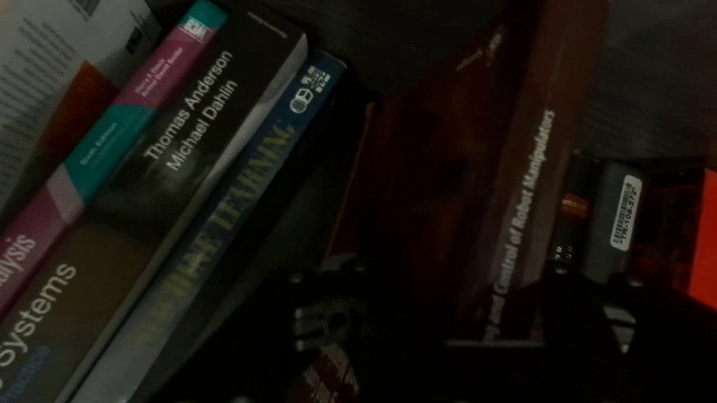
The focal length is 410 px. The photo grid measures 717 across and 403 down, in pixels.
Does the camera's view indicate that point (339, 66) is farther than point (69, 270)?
Yes

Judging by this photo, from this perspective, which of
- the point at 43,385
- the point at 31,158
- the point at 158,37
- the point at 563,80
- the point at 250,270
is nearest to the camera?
the point at 563,80

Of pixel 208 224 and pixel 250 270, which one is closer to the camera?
pixel 208 224

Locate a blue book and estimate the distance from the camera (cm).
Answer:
(223, 223), 19.9 cm

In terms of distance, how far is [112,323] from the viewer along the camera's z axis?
17.6 centimetres

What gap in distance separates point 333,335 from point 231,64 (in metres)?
0.14

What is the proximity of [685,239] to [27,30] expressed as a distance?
0.32 meters

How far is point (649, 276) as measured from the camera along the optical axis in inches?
8.98

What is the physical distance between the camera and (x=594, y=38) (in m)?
0.12

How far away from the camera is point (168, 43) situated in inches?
7.88

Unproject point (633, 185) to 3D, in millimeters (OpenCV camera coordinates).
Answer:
(162, -10, 244)

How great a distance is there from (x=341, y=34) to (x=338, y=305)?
0.480 ft

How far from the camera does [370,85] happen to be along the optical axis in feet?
0.82

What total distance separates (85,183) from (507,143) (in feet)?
0.58

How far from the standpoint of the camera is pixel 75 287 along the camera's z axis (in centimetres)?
17.1

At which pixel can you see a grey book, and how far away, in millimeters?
(606, 223), 237 millimeters

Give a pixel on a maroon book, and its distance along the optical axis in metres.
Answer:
[532,184], 0.106 metres

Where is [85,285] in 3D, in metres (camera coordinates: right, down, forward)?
(-0.114, 0.035, 0.172)

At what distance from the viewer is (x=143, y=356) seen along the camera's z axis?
186mm

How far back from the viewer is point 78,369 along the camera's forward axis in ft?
0.56
